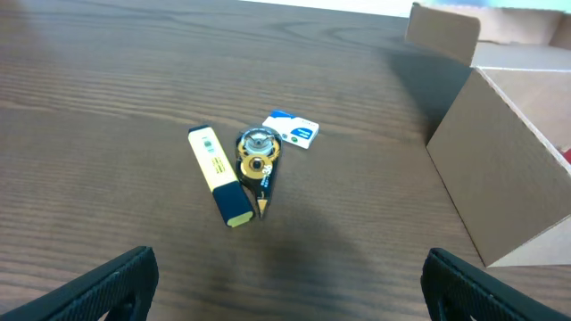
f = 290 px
Input: left/right distance from the fingertips to the yellow highlighter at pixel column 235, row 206
(in millimetres) Tell me briefly.
Output: Maybe 42 mm left.
Input: How far do the fingertips need to slide left or right to match up with the small white-blue eraser? (in millimetres) Tell me briefly.
Output: Estimate: 12 mm right.
Input: How far is the small white-blue eraser from where the picture was taken? (in millimetres) Tell me briefly.
Output: I'd say 301 mm.
Input: What distance separates the yellow highlighter from the camera? (in millimetres) Tell me briefly.
Output: That's 235 mm.
